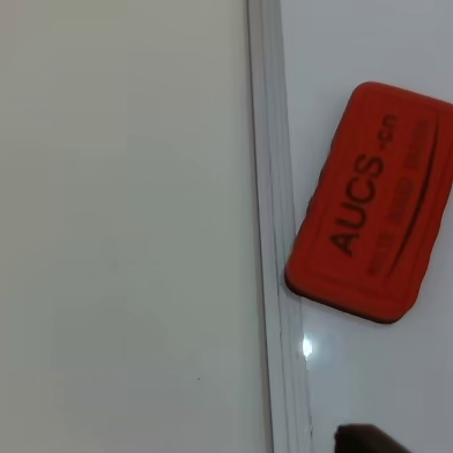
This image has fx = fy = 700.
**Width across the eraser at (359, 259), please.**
5.7 centimetres

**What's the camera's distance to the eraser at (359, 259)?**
32.3 centimetres

